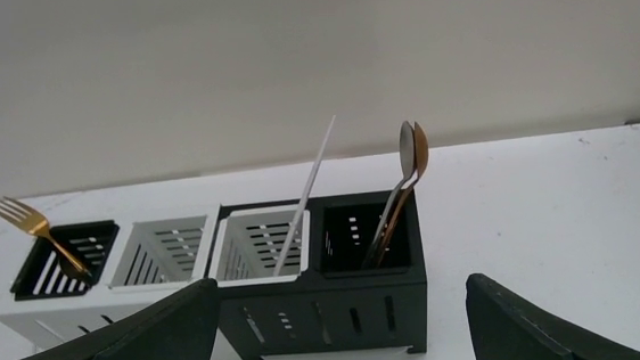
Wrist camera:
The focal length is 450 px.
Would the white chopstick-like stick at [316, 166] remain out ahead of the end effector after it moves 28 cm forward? no
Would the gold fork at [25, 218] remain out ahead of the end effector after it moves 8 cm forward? yes
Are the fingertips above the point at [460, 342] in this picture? yes
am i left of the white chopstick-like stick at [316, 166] no
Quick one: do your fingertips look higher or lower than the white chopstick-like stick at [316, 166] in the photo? lower
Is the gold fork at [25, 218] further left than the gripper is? yes
